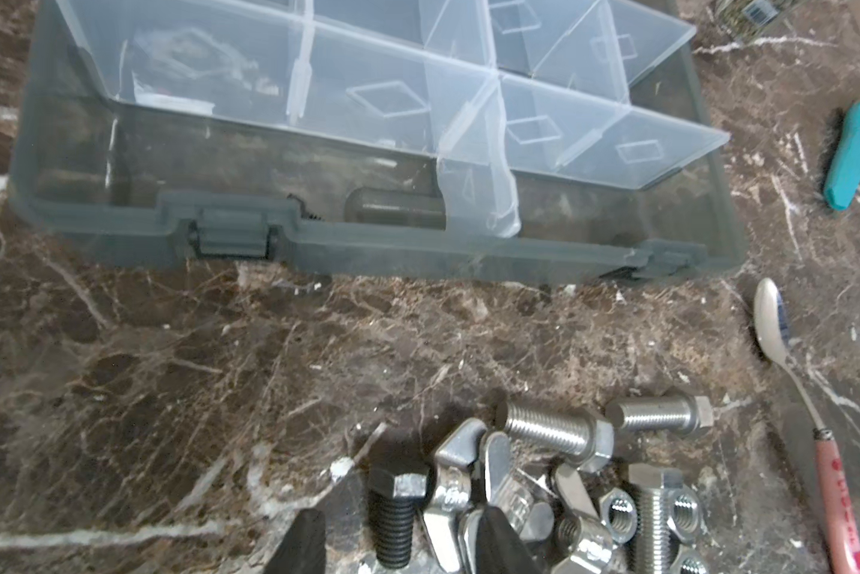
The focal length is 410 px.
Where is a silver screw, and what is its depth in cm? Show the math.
Pixel: (681, 412)
Edge pixels: (607, 406), (713, 413)
Apparent span = √((713 − 607)² + (413 − 406)²) = 106 px
Actual span ≈ 5.3 cm
Distance = focal length × actual span / apparent span = 410 × 5.3 / 106 = 20.5 cm
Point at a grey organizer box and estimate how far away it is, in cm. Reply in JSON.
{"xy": [109, 189], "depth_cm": 15.4}
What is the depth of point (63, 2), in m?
0.13
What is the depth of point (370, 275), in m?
0.18
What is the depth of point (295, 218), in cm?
12.9
